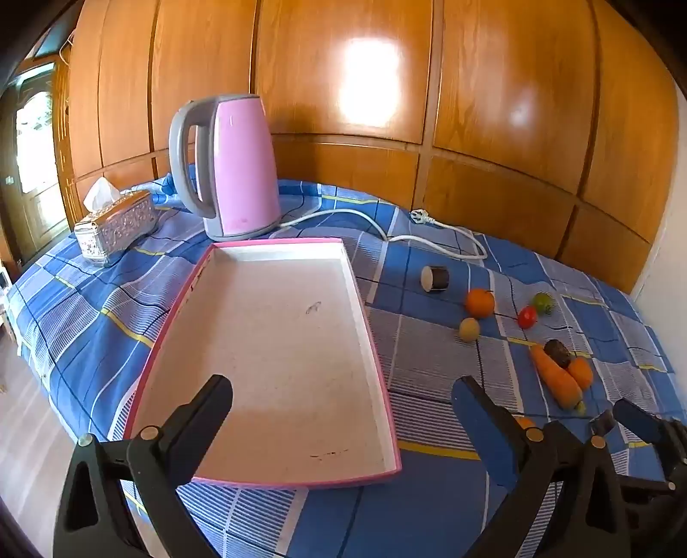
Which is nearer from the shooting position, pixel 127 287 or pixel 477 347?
pixel 477 347

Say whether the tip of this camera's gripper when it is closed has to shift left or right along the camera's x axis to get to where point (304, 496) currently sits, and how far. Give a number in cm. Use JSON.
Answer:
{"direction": "left", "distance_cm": 2.3}

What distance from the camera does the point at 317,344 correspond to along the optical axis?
0.783ft

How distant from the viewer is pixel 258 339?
0.779 ft

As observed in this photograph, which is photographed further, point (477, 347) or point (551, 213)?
point (551, 213)

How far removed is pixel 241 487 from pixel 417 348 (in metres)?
0.20

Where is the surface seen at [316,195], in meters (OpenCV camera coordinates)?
(-0.051, -0.219, 0.525)

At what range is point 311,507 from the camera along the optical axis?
0.13 meters

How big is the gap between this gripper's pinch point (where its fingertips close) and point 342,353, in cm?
10.2

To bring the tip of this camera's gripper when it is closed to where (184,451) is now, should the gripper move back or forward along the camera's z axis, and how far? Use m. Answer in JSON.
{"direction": "back", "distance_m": 0.068}

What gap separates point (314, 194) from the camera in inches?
20.68

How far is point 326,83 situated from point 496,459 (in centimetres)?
59.1

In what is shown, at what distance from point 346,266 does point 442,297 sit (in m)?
0.13

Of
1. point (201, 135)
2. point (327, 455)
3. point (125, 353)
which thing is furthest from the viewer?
point (201, 135)

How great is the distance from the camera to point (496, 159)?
40.4cm

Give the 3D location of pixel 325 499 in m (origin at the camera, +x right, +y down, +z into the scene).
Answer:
(-0.010, 0.128, 0.133)

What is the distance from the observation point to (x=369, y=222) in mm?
481

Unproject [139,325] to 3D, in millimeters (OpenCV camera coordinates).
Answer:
(-227, 30, 233)

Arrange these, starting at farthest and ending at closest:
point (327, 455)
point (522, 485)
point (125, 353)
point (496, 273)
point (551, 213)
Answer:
point (551, 213), point (496, 273), point (125, 353), point (327, 455), point (522, 485)

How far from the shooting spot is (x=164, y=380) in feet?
0.59

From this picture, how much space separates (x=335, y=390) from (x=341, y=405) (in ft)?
0.05

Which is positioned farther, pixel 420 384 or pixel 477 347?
pixel 477 347

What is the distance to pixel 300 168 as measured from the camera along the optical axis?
520 mm

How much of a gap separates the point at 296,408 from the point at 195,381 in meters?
0.09

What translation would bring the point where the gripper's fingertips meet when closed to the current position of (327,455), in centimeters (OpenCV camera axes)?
(-0.9, 7.2, 2.7)

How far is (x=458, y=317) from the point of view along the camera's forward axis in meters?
0.29

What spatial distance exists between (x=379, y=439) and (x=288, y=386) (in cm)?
8.2
